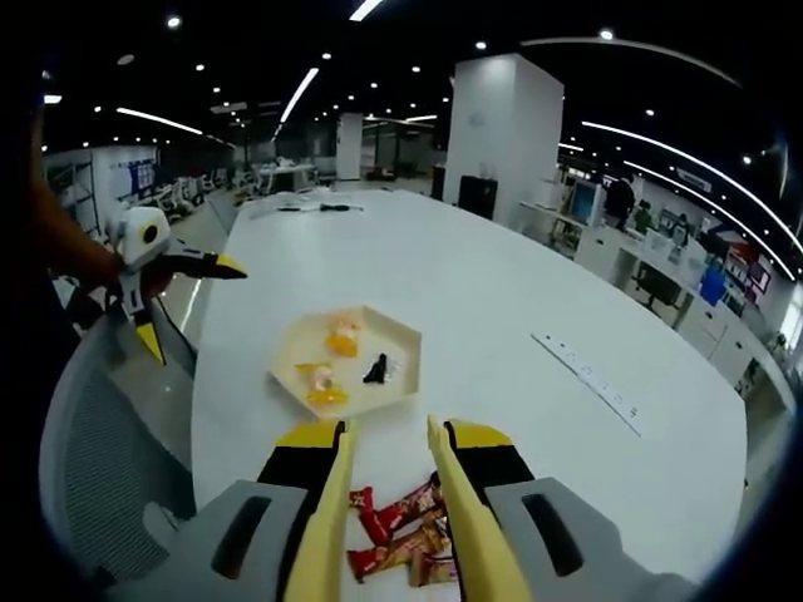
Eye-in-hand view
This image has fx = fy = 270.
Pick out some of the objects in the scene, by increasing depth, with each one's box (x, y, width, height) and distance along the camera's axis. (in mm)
red candy bar: [349, 474, 93, 72]; 182 mm
orange wrapped candy: [296, 362, 53, 43]; 306 mm
orange wrapped candy: [326, 315, 34, 42]; 377 mm
beige hexagonal tray: [270, 306, 152, 112]; 392 mm
white paper strip: [531, 334, 113, 102]; 434 mm
gray mesh chair: [207, 193, 30, 40]; 968 mm
white cabinet: [575, 228, 46, 54]; 1721 mm

